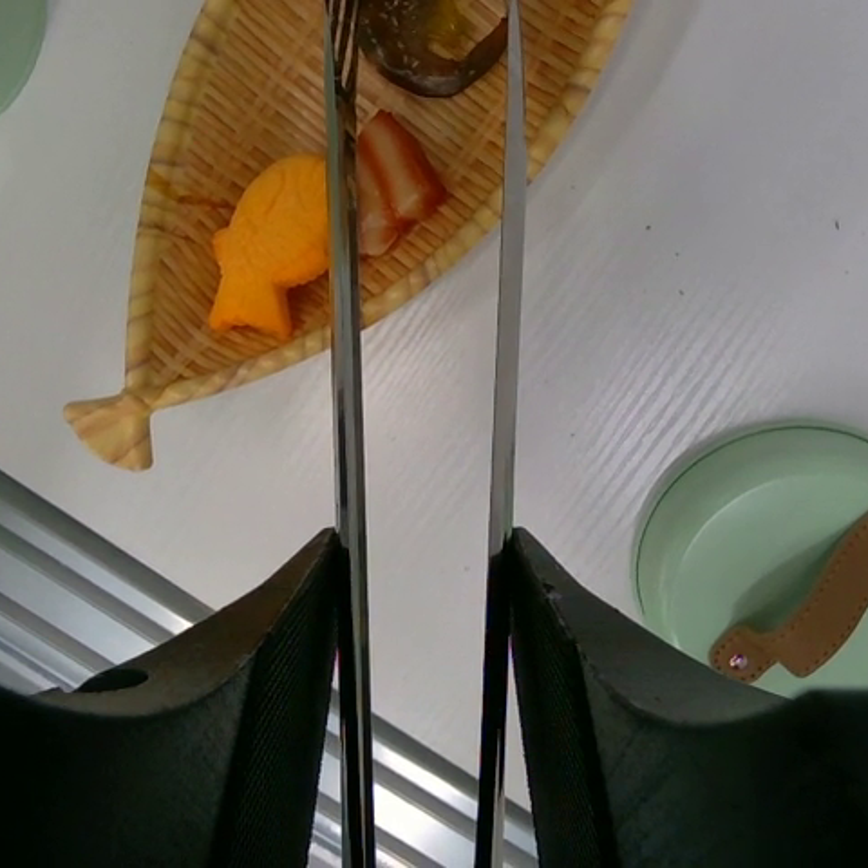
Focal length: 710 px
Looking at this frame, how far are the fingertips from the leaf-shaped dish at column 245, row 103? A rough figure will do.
6 in

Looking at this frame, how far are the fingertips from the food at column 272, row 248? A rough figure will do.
5 in

